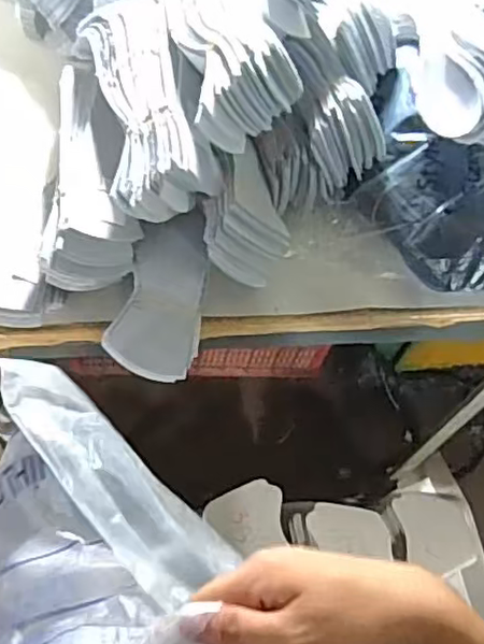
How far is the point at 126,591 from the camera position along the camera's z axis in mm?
455

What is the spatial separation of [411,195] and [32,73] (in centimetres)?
50.3

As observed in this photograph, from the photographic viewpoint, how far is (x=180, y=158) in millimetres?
580

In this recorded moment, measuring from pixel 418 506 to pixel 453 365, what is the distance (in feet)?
1.423

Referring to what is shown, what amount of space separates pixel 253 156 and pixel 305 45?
12.9 cm

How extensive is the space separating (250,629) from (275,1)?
550 millimetres

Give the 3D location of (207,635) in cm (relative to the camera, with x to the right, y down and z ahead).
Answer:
(-1.9, 16.3, 35.8)

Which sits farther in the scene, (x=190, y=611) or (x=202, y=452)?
(x=202, y=452)

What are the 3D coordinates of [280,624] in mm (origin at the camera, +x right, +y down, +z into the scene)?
(19, 154, 354)

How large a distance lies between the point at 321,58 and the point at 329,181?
0.414 feet

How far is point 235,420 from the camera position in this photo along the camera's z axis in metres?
1.615

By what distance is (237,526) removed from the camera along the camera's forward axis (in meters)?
1.222

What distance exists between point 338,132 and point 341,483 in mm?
1101

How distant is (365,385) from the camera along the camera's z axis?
1.636m

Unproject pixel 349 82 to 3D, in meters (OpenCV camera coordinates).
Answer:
(0.107, -0.244, 0.682)

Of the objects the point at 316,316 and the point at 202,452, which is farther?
the point at 202,452

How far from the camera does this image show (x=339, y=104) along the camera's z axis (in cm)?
65.3

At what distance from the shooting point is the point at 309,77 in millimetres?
686

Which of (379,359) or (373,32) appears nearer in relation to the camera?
(373,32)

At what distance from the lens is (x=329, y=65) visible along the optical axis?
0.691m

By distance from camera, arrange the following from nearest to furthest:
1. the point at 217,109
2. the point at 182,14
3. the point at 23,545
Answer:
the point at 23,545 < the point at 217,109 < the point at 182,14

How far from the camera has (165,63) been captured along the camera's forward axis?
0.622 metres

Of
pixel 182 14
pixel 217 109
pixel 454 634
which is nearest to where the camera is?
pixel 454 634
